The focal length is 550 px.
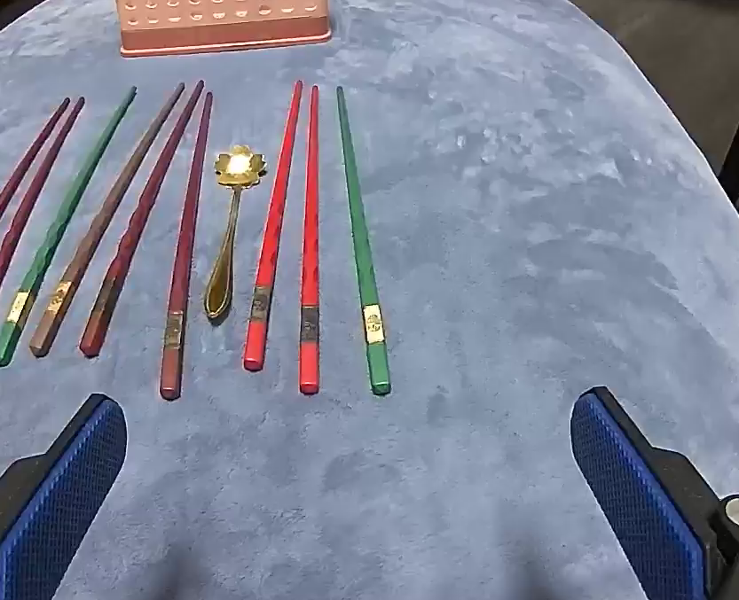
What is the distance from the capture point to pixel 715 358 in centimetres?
22.4

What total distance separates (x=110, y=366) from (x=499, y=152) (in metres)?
0.246

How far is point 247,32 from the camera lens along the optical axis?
40.7 cm

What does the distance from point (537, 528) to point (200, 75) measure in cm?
37.1

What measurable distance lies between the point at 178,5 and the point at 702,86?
3.177ft

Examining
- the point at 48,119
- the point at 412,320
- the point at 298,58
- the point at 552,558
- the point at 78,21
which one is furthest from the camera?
the point at 78,21

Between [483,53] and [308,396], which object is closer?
[308,396]

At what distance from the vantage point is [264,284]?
23.6 centimetres

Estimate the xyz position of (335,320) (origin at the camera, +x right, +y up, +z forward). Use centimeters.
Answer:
(-1.4, -0.9, 23.1)

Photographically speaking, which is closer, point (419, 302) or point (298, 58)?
point (419, 302)

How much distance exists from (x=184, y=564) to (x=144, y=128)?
0.274 metres

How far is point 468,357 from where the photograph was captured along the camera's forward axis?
0.221 meters

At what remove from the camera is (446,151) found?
318 mm

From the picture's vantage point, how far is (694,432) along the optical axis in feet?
0.649

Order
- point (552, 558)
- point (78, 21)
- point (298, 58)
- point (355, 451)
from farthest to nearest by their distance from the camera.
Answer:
point (78, 21) → point (298, 58) → point (355, 451) → point (552, 558)

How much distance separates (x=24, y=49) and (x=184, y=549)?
0.514 meters

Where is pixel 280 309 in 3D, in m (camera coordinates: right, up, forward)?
(-0.038, -0.004, 0.233)

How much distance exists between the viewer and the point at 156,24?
0.389 meters

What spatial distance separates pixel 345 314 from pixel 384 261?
3.6cm

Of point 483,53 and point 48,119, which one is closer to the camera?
point 48,119

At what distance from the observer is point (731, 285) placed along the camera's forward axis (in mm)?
255

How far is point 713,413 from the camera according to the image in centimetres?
20.4

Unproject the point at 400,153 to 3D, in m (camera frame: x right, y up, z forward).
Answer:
(0.018, 0.085, 0.314)
